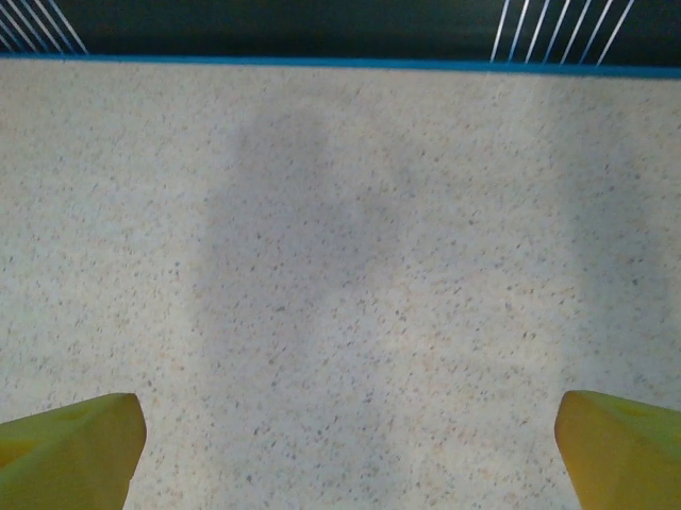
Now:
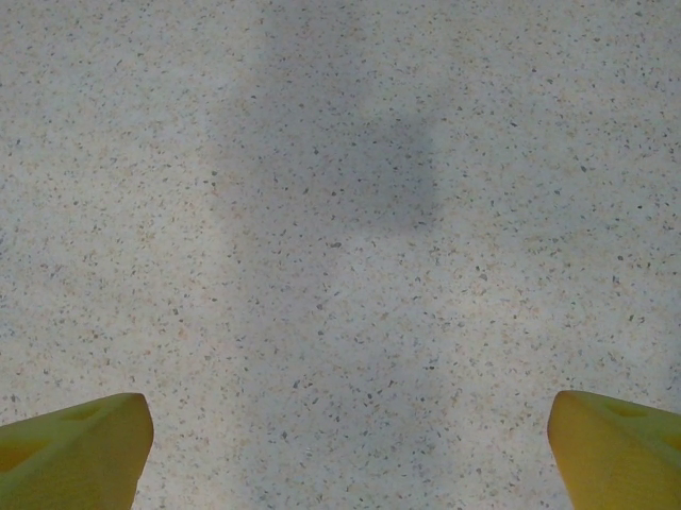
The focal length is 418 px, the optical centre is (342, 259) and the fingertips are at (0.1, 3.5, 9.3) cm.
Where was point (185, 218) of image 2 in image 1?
[154, 303]
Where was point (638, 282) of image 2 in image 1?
[526, 305]
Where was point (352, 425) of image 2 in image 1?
[306, 460]
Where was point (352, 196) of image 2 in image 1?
[291, 267]
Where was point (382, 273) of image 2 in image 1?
[320, 327]
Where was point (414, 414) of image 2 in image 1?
[358, 443]
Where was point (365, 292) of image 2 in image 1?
[308, 345]
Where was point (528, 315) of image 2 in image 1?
[442, 344]
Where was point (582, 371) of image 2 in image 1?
[492, 385]
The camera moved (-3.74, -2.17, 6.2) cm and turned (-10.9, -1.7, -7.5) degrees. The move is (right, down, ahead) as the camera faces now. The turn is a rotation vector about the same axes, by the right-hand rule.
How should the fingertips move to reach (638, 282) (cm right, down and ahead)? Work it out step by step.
In image 1: (526, 305)
Lens distortion: small
Corrected for the turn = (526, 305) rotated by (10.9, 1.7, 7.5) degrees = (537, 250)
Parallax in x = 537 - 638 = -101 px
Pixels from centre = 537 - 342 = 195 px
Depth = (focal length × move right - pixels from centre × move ahead) / parallax = (418 × (-3.74) - 195 × 6.2) / (-101) = (-1563.32 - 1209) / (-101) = -2772.32 / (-101) = 27.4 cm
Right of the camera ≈ 19.7 cm
Down from the camera ≈ 1.5 cm
From the fingertips = (right, down, depth) - fingertips = (19.7, 1.5, 27.4) - (0.1, 3.5, 9.3) = (19.6, -2.0, 18.1) cm
Between the fingers? no
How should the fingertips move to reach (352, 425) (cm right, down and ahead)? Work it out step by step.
In image 1: (306, 460)
Lens distortion: small
Corrected for the turn = (306, 460) rotated by (10.9, 1.7, 7.5) degrees = (301, 364)
Parallax in y = 364 - 425 = -61 px
Pixels from centre = 364 - 259 = 105 px
Depth = (focal length × move down - pixels from centre × move ahead) / parallax = (418 × (-2.17) - 105 × 6.2) / (-61) = (-907.06 - 651) / (-61) = -1558.06 / (-61) = 25.5 cm
Right of the camera = (x - centre x) × depth / focal length = (352 - 342) × 25.5 / 418 = 0.6 cm
Down from the camera = (y - centre y) × depth / focal length = (425 - 259) × 25.5 / 418 = 10.1 cm
From the fingertips = (right, down, depth) - fingertips = (0.6, 10.1, 25.5) - (0.1, 3.5, 9.3) = (0.5, 6.6, 16.2) cm
Between the fingers? no
